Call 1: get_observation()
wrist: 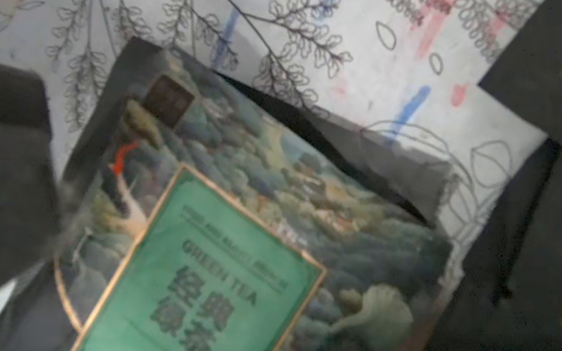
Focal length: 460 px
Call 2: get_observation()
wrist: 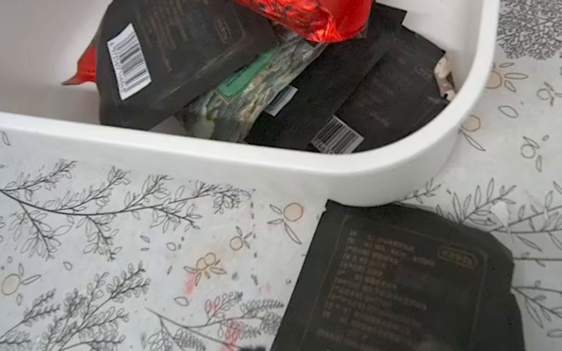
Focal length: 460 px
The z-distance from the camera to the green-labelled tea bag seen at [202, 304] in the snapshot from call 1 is 104 millimetres.
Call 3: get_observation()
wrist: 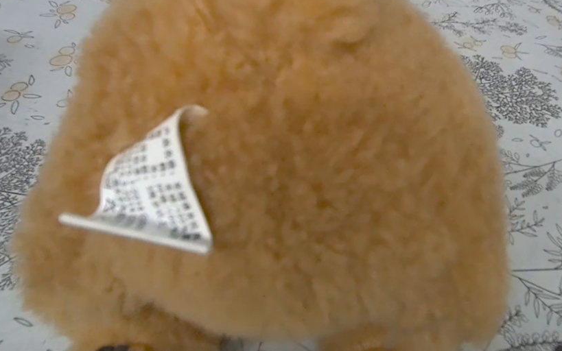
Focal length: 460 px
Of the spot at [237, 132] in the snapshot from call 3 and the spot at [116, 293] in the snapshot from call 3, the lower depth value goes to the spot at [237, 132] in the snapshot from call 3.
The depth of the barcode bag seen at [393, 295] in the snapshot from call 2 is 174 millimetres.
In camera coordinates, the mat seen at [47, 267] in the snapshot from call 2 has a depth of 236 millimetres.
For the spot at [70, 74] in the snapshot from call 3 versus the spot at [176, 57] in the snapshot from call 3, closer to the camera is the spot at [176, 57] in the snapshot from call 3.
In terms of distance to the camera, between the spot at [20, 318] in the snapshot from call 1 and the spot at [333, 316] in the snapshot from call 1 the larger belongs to the spot at [20, 318] in the snapshot from call 1.
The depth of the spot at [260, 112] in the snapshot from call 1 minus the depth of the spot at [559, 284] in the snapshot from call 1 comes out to 23 millimetres.
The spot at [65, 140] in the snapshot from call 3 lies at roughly 112 millimetres from the camera.
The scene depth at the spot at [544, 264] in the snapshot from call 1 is 81 millimetres.
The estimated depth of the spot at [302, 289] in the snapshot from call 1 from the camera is 98 millimetres.
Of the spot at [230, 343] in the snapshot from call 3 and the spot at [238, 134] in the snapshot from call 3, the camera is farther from the spot at [230, 343] in the snapshot from call 3.
